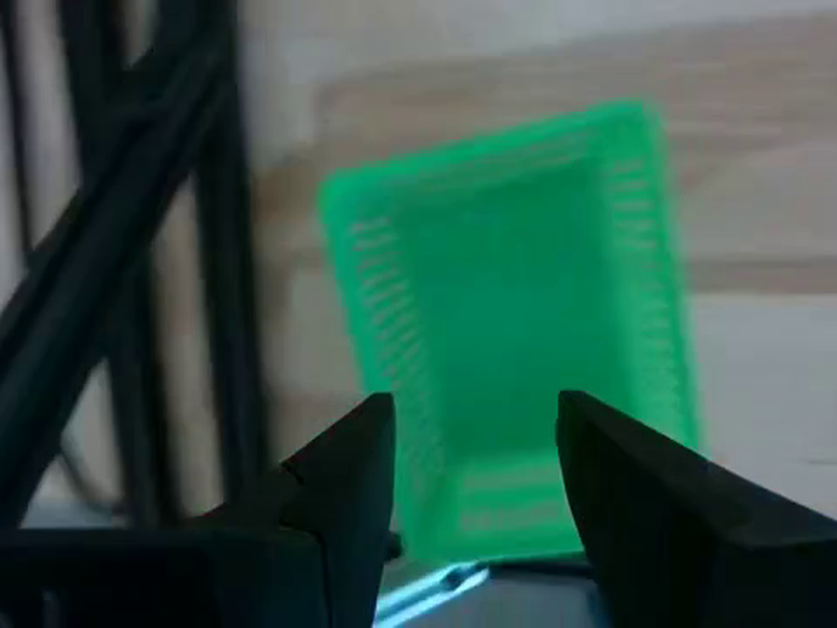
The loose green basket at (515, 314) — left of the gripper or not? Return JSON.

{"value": false}

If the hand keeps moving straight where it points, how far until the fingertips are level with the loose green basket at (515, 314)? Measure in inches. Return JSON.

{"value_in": 5.5}

